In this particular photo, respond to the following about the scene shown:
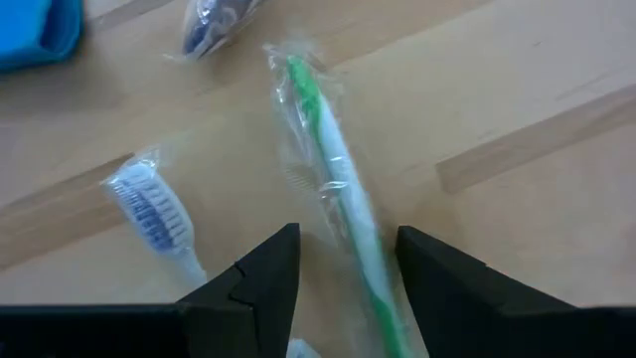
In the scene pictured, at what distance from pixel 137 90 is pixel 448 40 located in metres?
0.11

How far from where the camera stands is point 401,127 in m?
0.11

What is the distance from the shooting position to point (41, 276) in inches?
4.37

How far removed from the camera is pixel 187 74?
10.8 cm

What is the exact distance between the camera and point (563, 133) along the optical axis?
104mm

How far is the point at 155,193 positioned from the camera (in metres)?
0.09

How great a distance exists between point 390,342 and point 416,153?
63mm

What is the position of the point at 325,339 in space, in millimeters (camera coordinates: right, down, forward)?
(2, 53, 108)

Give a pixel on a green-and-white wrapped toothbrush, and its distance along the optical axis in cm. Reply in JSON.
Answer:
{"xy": [333, 160], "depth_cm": 10.4}

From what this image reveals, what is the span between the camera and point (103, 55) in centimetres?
10.9

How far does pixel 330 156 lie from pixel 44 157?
0.10 metres

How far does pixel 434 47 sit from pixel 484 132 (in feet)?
0.11

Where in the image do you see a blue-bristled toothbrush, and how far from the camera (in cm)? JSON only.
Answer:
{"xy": [150, 203], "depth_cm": 9.1}

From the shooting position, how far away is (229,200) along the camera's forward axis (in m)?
0.11

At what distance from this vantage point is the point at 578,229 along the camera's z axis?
10.5cm

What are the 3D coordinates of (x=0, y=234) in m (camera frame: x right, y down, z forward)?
(-0.112, 0.018, 0.111)
